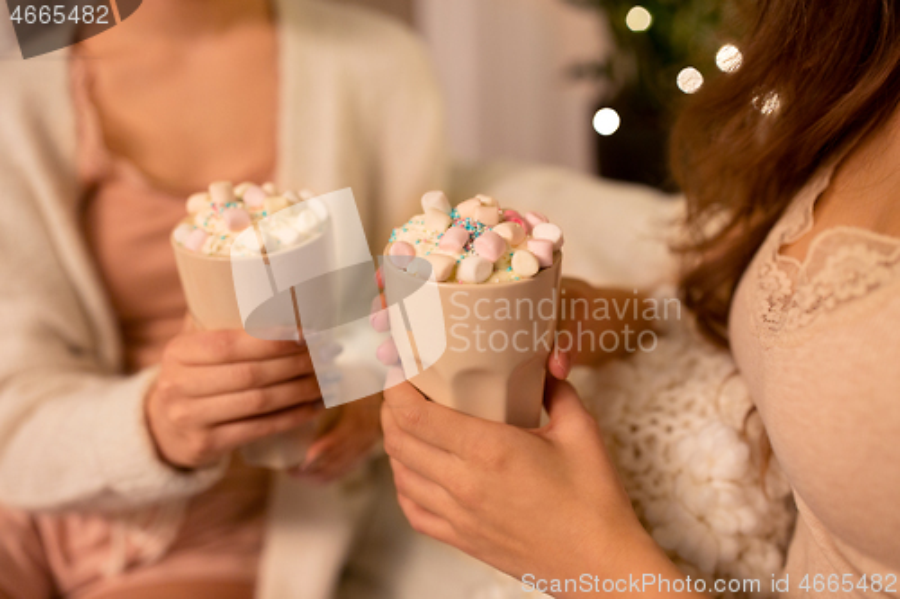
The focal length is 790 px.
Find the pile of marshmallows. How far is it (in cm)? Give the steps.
Position in the image: (483, 240)
Edge pixels: (395, 241), (562, 243)
Span in the image = sqrt((562 - 395)**2 + (243 - 241)**2) = 167 px
True span ~ 8.7 cm
Distance from the camera = focal length * true span / span in the image = 790 * 8.7 / 167 = 41.2 cm
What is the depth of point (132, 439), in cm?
54.2
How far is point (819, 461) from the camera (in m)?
0.414
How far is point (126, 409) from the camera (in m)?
0.549
